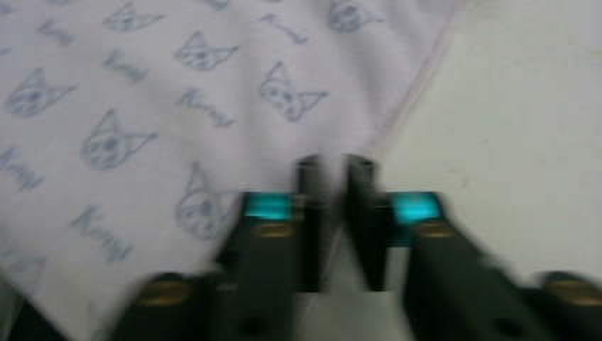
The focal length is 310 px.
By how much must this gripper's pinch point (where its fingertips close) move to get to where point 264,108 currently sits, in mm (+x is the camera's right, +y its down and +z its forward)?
(-22, -29, 2)

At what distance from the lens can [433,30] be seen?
152 millimetres

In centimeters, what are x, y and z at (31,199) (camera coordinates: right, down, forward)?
(-8.8, 1.0, 10.0)

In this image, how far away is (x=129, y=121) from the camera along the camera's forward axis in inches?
4.67

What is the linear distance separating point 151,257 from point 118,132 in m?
0.05

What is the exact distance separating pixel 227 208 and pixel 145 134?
0.153ft

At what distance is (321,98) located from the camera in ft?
0.38

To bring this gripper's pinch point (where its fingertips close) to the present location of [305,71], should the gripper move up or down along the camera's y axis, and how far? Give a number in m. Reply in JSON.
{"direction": "up", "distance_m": 0.047}

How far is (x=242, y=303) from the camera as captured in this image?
4.9 centimetres

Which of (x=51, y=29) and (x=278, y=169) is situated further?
(x=51, y=29)

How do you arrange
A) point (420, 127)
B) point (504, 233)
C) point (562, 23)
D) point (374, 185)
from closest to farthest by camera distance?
point (374, 185) < point (504, 233) < point (420, 127) < point (562, 23)

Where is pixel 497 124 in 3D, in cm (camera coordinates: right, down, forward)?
(8.1, -1.9, 12.5)

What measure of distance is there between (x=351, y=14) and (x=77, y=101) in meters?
0.13

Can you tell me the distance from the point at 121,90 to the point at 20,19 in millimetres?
104

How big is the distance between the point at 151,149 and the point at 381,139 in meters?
0.08

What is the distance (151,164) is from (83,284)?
4.1cm

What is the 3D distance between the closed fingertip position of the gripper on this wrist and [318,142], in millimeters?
18

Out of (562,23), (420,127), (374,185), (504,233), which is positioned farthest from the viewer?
(562,23)

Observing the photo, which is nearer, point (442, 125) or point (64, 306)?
point (64, 306)

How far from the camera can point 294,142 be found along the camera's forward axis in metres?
0.10

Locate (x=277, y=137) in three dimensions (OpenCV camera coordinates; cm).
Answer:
(-0.8, -1.1, 10.6)

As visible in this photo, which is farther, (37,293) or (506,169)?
(506,169)

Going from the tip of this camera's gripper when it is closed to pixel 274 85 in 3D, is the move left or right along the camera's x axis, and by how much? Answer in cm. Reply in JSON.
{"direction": "left", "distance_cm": 1.9}

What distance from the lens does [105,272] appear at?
0.09m

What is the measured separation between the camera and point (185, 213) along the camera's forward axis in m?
0.10

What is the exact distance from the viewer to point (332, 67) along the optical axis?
0.414 ft

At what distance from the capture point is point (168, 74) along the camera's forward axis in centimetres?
13.1
